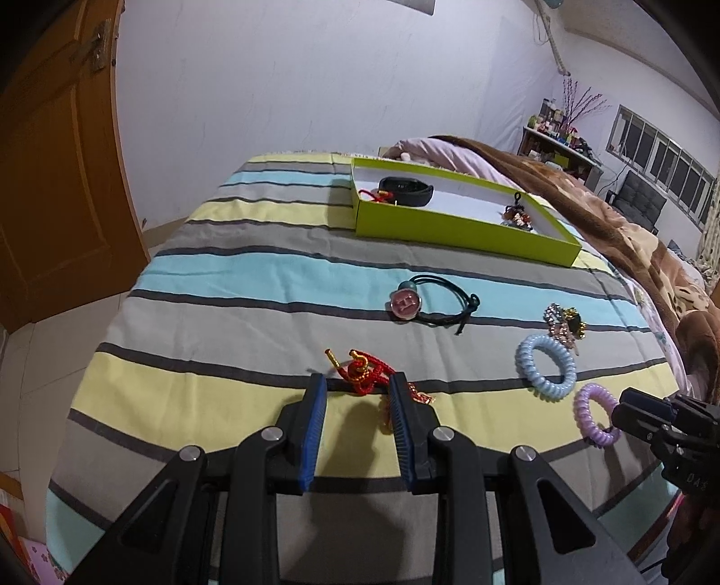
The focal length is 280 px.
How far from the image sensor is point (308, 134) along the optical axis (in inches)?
42.68

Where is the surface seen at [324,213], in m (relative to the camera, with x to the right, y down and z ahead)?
(-0.031, -0.094, 0.260)

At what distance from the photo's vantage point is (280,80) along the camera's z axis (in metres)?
0.832

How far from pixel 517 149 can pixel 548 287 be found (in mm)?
2454

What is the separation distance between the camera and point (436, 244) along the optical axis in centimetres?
24.5

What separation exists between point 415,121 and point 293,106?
2.332 feet

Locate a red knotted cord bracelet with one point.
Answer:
(366, 374)

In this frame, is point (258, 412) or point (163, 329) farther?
point (163, 329)

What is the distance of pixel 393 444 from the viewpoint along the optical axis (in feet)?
0.390

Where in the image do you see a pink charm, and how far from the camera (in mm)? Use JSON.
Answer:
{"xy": [405, 304], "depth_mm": 176}

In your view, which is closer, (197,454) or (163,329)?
(197,454)

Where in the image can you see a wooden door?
(54, 180)

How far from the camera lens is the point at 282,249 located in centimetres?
20.9

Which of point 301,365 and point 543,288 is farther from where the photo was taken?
point 543,288

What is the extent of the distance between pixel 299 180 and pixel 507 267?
10.39 inches

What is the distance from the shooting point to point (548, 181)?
2.124 ft

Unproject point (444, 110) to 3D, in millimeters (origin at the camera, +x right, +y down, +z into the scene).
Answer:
(534, -1199, 1293)

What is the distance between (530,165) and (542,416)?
102.4 centimetres

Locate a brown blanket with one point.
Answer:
(630, 234)

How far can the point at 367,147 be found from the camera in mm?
1279

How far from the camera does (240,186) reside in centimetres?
29.6
